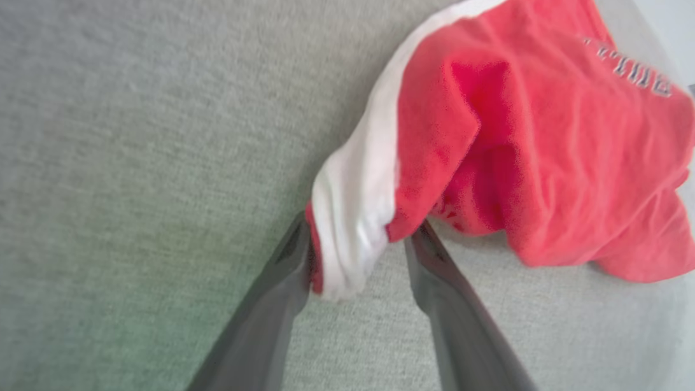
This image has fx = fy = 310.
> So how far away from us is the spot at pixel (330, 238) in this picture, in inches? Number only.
3.6
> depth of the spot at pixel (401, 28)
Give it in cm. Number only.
12.9
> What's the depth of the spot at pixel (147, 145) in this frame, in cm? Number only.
8.8
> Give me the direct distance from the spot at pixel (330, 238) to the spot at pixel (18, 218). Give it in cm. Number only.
8.1
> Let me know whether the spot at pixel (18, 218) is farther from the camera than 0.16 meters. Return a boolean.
false
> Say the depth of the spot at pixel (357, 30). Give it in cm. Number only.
11.9
